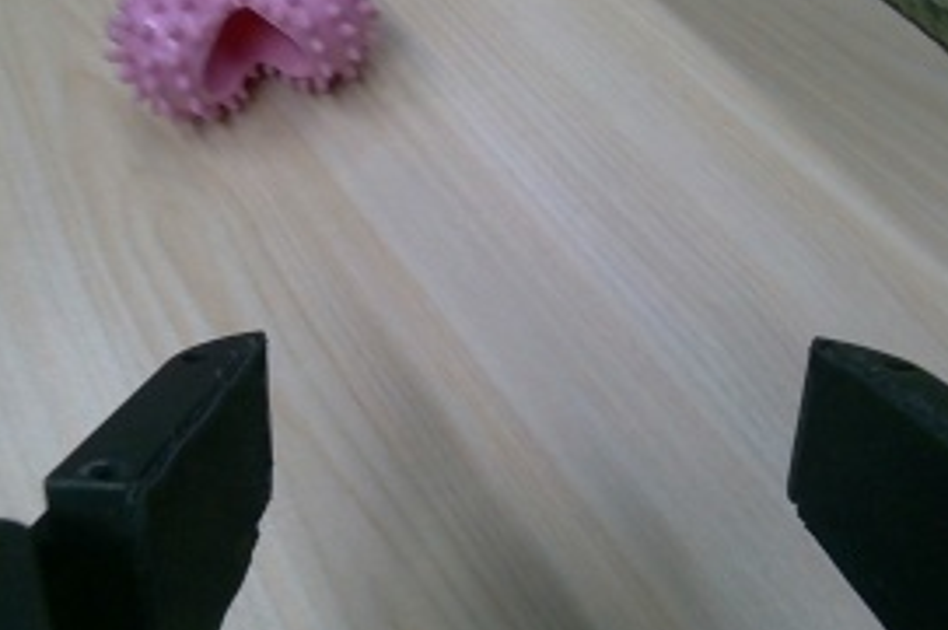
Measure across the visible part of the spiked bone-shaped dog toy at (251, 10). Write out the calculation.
Real size ≈ 5.3 cm
Endpoints: (120, 10), (372, 10)
Apparent size = 372 − 120 = 252 px
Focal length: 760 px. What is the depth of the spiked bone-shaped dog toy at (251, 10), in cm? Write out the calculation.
Distance from the camera = focal length × real size ÷ apparent size = 760 × 5.3 ÷ 252 = 16.0 cm
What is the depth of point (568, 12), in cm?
18.5
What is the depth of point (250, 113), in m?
0.180
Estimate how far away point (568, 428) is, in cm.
14.5
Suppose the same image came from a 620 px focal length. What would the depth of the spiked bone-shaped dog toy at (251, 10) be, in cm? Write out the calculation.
Distance from the camera = focal length × real size ÷ apparent size = 620 × 5.3 ÷ 252 = 13.0 cm
